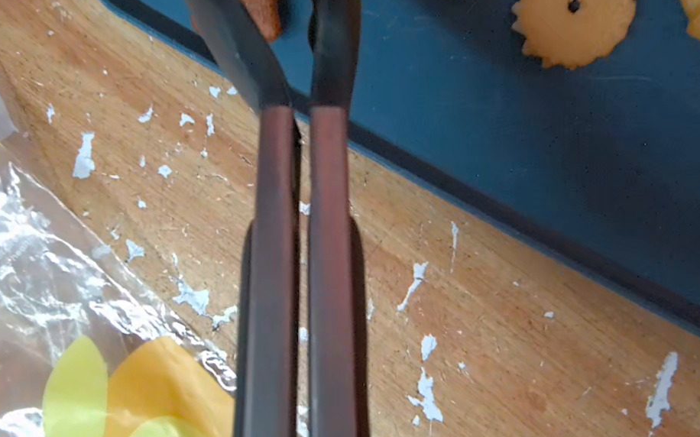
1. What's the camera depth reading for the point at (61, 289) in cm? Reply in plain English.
It's 22.0 cm away.
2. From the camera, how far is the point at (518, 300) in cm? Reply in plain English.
About 21.8 cm from the camera.
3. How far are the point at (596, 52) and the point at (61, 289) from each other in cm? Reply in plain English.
Straight line: 23.9 cm.
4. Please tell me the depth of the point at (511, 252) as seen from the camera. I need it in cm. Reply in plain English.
Looks like 21.8 cm.
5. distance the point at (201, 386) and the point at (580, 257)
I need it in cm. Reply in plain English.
That's roughly 16.2 cm.
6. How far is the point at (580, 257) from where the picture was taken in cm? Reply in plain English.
It's roughly 21.3 cm from the lens.
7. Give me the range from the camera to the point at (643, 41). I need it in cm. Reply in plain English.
Approximately 20.9 cm.
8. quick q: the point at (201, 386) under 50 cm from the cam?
Yes
